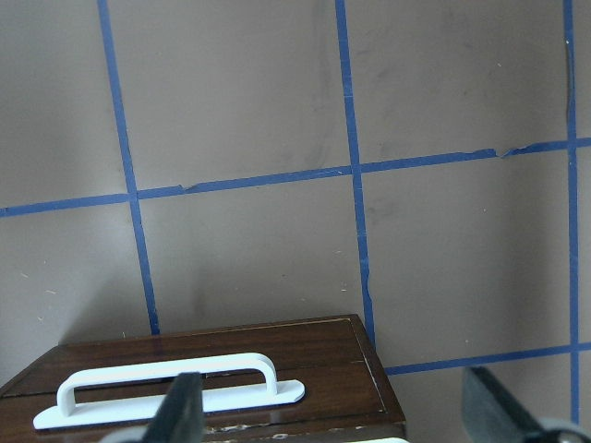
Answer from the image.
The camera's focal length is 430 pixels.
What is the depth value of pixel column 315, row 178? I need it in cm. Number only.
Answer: 46.5
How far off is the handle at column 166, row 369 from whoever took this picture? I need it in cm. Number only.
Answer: 32.5
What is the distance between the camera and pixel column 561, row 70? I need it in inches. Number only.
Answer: 17.9
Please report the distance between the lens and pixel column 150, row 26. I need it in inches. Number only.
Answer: 17.3
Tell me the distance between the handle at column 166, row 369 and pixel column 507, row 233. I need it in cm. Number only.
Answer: 38.0
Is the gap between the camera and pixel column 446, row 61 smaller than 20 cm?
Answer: No.
